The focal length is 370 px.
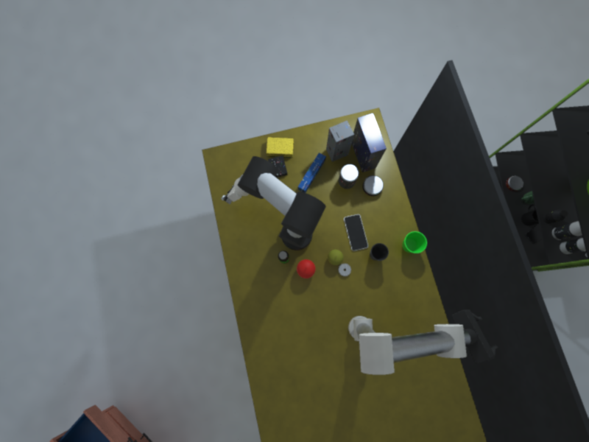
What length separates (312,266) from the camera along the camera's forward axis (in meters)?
1.467

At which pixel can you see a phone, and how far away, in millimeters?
(355, 232), 1545 millimeters

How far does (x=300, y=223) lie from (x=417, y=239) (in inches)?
26.06

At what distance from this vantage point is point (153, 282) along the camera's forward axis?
7.695 feet

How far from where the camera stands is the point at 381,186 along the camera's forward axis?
1.556 meters

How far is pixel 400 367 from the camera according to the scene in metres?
1.438

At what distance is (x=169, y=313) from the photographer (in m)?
2.303

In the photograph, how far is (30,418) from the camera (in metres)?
2.195

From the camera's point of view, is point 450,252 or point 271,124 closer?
point 450,252

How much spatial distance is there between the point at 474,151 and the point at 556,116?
0.601 meters

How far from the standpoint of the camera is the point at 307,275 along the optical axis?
1.460m

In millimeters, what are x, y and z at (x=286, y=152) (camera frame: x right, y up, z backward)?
(-33, 294, -1592)

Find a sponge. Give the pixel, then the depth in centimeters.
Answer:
[280, 147], 159.8 centimeters

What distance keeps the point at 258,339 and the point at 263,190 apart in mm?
643

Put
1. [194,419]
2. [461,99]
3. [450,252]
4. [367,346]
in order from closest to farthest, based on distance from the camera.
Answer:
[367,346] < [461,99] < [450,252] < [194,419]

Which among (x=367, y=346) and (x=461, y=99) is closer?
(x=367, y=346)

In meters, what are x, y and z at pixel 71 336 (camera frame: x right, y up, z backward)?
(-1.384, -0.716, -2.289)

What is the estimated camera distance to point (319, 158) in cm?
157.8

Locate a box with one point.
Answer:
(280, 165)

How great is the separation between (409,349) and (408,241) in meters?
0.776
